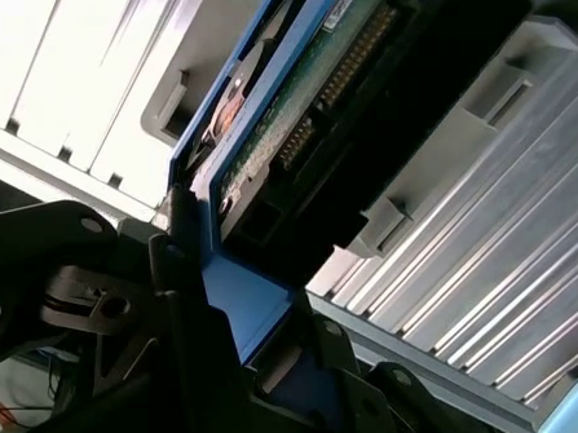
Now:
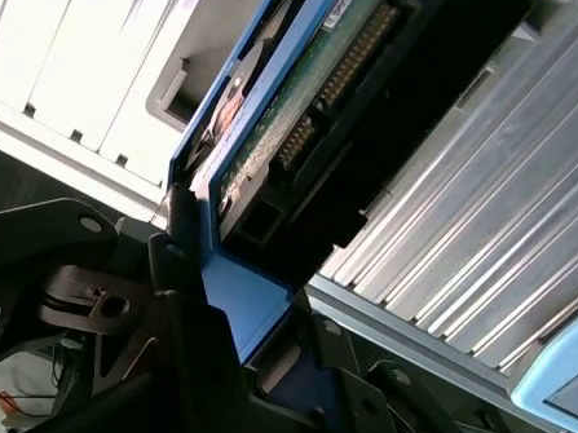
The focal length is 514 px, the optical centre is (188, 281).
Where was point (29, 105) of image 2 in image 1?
[11, 121]
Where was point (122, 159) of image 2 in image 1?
[115, 180]
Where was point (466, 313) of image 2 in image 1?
[489, 343]
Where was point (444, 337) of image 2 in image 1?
[465, 369]
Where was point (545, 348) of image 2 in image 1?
[577, 383]
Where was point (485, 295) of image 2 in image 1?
[511, 324]
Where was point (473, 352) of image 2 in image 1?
[496, 384]
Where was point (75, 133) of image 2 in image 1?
[63, 152]
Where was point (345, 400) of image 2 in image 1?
on the gripper
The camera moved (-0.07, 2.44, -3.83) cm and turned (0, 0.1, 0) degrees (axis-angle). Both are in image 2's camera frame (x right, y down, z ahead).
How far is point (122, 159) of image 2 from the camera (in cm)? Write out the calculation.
Same point in image 1: (115, 180)
Lens distortion: small
Corrected for the turn = (115, 180) rotated by (0, -0.1, 0) degrees = (114, 180)
Parallax in y = 180 − 159 = 21 px
Pixels from centre = 180 − 281 = -101 px
Depth = (focal length × move down − pixels from centre × move ahead) ÷ parallax = (514 × 2.44 − (-101) × (-3.83)) ÷ 21 = (1254.16 − 386.83) ÷ 21 = 867.33 ÷ 21 = 41.3 cm
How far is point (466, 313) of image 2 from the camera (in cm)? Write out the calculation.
Same point in image 1: (489, 343)
Lens distortion: small
Corrected for the turn = (489, 343) rotated by (0, -0.1, 0) degrees = (488, 343)
Parallax in y = 343 − 313 = 30 px
Pixels from centre = 343 − 281 = 62 px
Depth = (focal length × move down − pixels from centre × move ahead) ÷ parallax = (514 × 2.44 − 62 × (-3.83)) ÷ 30 = (1254.16 − (-237.46)) ÷ 30 = 1491.62 ÷ 30 = 49.7 cm
